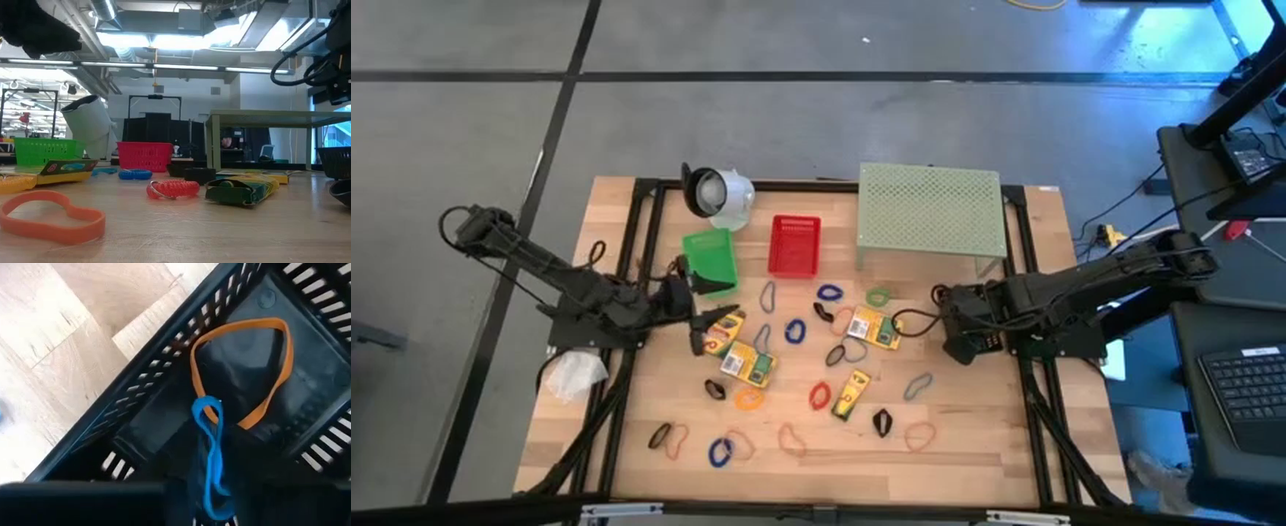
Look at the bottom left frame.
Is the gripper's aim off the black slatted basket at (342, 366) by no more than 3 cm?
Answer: No.
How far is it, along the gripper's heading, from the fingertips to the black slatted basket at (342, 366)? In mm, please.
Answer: 36 mm.
